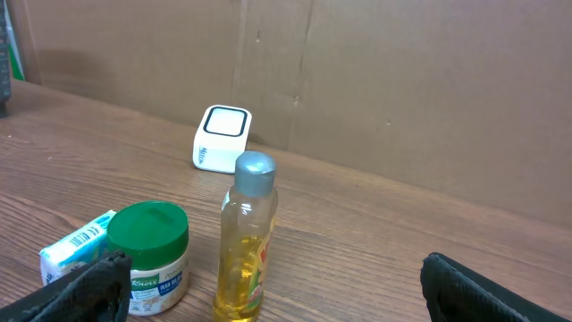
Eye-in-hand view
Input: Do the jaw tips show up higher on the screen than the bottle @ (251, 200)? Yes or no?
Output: no
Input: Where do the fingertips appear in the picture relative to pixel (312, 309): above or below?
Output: above
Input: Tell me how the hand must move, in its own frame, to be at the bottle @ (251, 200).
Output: left by 2.4 cm / down by 4.7 cm / forward by 11.3 cm
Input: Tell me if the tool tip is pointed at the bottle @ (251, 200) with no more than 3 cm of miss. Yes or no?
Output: no
